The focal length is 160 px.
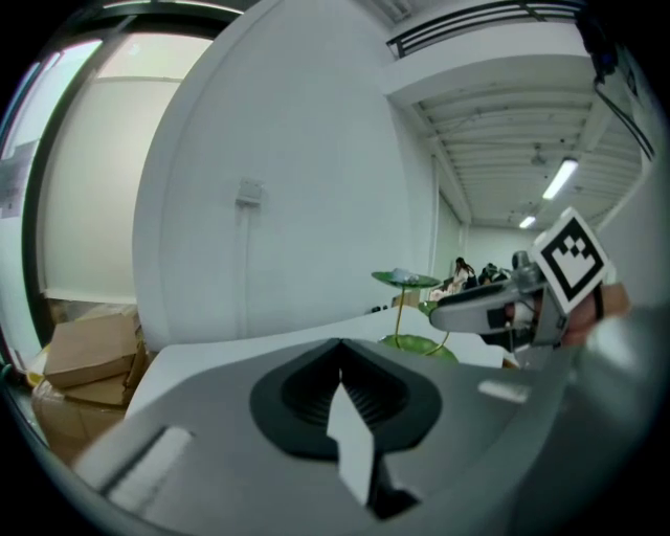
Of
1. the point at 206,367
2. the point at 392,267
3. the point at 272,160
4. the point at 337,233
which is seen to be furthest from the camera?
the point at 392,267

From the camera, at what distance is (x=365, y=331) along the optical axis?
0.60 meters

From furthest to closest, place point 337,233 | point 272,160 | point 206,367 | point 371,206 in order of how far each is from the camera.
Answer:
point 371,206
point 337,233
point 272,160
point 206,367

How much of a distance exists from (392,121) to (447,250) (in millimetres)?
3066

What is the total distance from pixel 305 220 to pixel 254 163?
29.8 cm

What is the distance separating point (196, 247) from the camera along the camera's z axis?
0.41m

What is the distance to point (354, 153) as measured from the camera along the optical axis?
78.7 centimetres

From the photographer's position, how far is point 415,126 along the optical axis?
127.1 cm

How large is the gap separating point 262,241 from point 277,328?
367mm

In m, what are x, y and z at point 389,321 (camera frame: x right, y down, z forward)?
(0.254, 0.285, 0.700)

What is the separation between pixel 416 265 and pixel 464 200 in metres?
2.97

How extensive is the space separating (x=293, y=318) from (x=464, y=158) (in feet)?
10.01

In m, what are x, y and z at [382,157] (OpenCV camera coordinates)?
(0.321, -0.726, 0.957)

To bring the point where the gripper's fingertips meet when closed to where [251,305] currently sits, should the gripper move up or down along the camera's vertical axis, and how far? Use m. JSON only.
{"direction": "down", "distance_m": 0.111}

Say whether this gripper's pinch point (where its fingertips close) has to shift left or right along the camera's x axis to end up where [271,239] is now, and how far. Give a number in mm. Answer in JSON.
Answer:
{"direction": "left", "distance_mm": 254}

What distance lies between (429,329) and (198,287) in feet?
3.00

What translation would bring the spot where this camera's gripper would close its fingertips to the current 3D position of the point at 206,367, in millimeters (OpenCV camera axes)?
(-344, 222, 184)

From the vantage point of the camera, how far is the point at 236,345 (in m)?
0.41

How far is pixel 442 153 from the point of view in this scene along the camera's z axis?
161.6cm

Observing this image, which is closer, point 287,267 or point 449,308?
point 449,308

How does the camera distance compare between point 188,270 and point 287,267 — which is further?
point 287,267

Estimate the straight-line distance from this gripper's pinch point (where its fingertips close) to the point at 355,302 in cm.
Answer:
84.5

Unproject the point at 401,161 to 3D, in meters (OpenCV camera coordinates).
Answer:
(0.542, -0.836, 1.131)

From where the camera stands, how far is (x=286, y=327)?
0.65 meters

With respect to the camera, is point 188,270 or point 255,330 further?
point 255,330

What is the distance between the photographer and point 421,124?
48.01 inches

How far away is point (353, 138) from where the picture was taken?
76.8 cm
